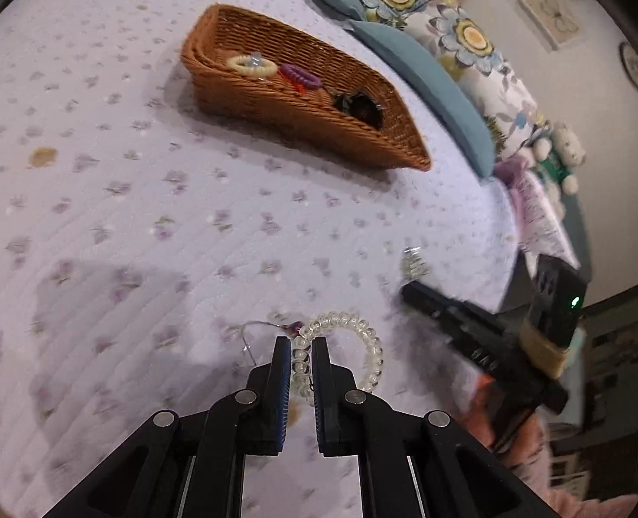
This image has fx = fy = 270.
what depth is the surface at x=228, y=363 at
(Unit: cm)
approx. 13.2 cm
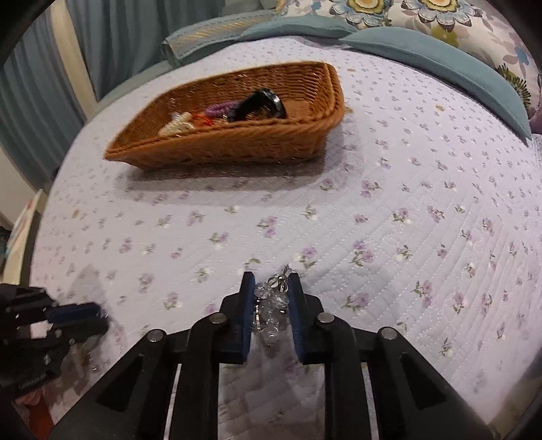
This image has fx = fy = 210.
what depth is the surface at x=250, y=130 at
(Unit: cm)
approx. 13.8 cm
